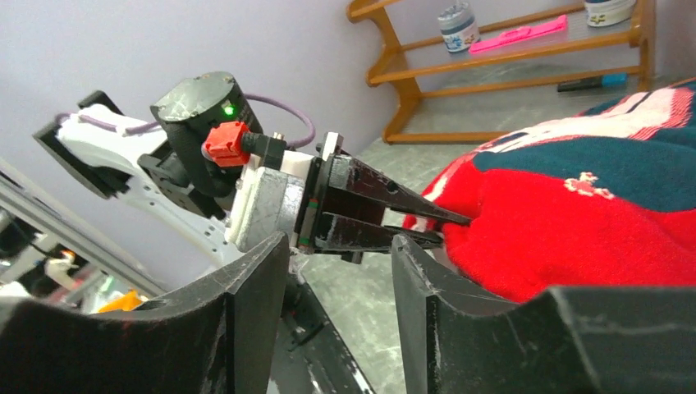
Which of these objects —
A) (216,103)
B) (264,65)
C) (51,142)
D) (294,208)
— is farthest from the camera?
(264,65)

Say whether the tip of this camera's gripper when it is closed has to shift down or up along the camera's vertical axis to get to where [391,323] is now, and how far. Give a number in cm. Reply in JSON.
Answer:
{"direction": "down", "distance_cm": 17.2}

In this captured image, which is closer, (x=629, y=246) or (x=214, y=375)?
(x=214, y=375)

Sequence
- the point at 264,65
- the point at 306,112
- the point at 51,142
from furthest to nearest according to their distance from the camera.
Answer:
the point at 306,112, the point at 264,65, the point at 51,142

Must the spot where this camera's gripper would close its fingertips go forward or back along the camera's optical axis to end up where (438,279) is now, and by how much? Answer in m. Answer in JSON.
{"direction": "back", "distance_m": 0.057}

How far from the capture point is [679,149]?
211mm

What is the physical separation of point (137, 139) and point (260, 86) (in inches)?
17.49

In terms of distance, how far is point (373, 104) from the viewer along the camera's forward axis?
90.5 cm

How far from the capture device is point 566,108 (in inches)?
25.91

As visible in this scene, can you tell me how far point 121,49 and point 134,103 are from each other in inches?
3.75

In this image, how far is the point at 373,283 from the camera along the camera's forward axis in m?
0.599

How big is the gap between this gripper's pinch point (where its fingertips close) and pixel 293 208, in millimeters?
36

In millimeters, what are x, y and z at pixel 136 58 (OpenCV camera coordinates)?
(-401, -251, 649)

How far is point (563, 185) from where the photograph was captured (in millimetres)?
223

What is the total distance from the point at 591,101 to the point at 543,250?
0.587 metres

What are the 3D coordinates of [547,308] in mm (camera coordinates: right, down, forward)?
(21, 12, 38)

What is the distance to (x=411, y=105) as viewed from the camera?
0.912m

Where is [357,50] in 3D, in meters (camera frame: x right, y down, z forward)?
(0.007, -0.340, 0.835)

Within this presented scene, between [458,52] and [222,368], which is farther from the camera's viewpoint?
[458,52]

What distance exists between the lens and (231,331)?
8.1 centimetres

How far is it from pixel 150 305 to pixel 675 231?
23.4cm

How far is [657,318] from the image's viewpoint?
0.108 ft

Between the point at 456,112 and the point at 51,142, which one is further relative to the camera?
the point at 456,112

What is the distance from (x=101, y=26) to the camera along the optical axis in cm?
61.3

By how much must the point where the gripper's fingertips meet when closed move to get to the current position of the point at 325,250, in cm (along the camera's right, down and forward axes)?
(-1.3, 1.7, 7.8)

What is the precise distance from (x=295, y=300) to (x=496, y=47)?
1.893ft
